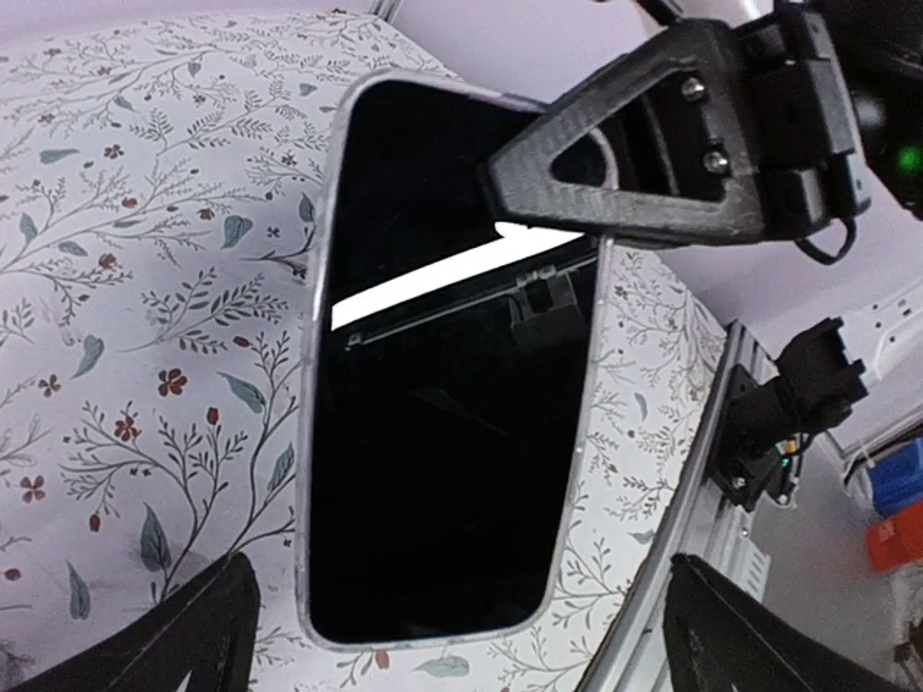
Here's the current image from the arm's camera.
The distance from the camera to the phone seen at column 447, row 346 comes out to five inches.
